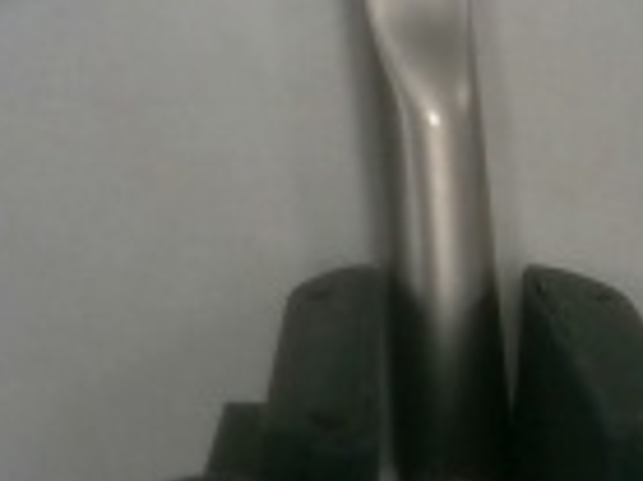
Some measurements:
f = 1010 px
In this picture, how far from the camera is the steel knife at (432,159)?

96 millimetres

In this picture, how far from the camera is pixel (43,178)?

111 millimetres

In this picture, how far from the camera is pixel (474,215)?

96 millimetres

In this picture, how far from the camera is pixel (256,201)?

110 millimetres

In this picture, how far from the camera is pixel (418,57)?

99 millimetres

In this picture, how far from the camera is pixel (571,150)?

108 millimetres

